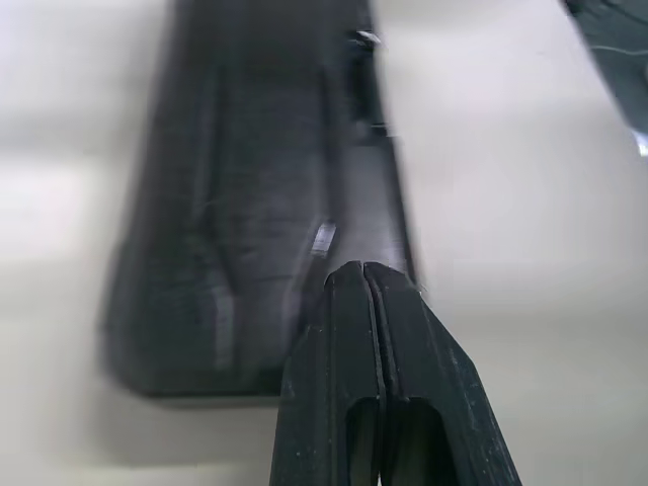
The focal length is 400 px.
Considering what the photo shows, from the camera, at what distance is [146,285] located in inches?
3.60

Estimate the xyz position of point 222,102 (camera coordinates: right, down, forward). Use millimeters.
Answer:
(-30, -42, 117)

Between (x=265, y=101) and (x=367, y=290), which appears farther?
(x=265, y=101)

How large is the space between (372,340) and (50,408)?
0.082 metres

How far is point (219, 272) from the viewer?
9.4 cm

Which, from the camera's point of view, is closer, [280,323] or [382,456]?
[382,456]

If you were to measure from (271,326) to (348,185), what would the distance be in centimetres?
4.5

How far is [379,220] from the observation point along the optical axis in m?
0.112

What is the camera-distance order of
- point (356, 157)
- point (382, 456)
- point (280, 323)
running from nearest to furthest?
point (382, 456)
point (280, 323)
point (356, 157)

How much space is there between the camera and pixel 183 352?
0.085 meters

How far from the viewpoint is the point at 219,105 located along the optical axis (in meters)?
0.116

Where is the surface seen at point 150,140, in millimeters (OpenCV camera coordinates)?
(-50, -30, 113)

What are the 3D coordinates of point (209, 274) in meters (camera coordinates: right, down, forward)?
(-0.027, 0.007, 0.093)

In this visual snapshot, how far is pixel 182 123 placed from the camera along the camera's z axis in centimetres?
11.2

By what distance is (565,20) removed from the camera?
0.667 feet

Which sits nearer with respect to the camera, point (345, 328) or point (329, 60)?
point (345, 328)

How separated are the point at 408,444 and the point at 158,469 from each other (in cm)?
6.2

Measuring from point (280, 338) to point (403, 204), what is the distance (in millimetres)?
56

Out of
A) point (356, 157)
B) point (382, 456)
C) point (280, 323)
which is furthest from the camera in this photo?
point (356, 157)

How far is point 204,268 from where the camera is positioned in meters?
0.094

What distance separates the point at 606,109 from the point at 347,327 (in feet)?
0.592

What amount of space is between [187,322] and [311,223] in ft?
0.126

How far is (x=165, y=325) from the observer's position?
0.087 metres
